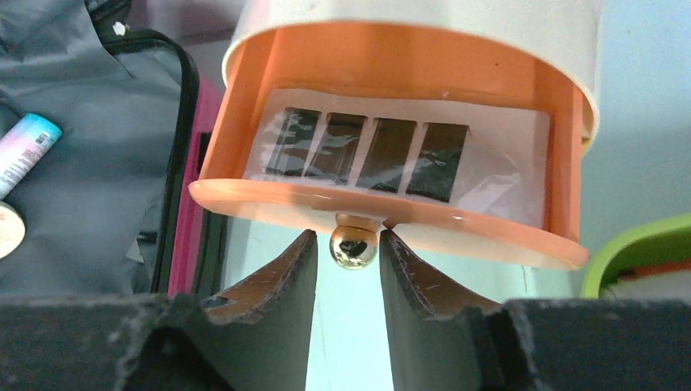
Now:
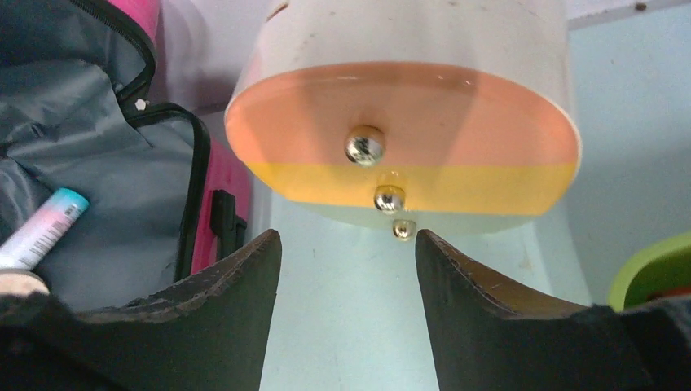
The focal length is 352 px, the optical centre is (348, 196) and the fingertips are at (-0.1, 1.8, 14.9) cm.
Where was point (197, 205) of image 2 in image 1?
[185, 148]
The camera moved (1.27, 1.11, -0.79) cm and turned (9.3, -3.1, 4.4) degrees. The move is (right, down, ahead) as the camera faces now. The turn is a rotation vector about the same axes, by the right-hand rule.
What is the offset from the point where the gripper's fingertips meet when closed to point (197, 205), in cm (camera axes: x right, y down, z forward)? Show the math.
Same point in image 1: (185, 148)
Lens distortion: small
Corrected for the turn = (185, 148) rotated by (-9.3, 3.1, -4.4) degrees = (208, 217)
Parallax in y = 217 - 205 = 12 px
Pixels from centre = 217 - 196 = 21 px
Depth = (focal length * move down - pixels from centre * move ahead) / parallax = (352 * 1.11 - 21 * (-0.79)) / 12 = (390.72 - (-16.59)) / 12 = 407.31 / 12 = 33.9 cm
Right of the camera = (x - centre x) * depth / focal length = (197 - 348) * 33.9 / 352 = -14.5 cm
Down from the camera = (y - centre y) * depth / focal length = (205 - 196) * 33.9 / 352 = 0.9 cm
Offset = (right, down, depth) - fingertips = (-14.5, 0.9, 33.9) - (-0.1, 1.8, 14.9) = (-14.4, -0.9, 19.0) cm
If I closed now, would that point be between the fingertips? no
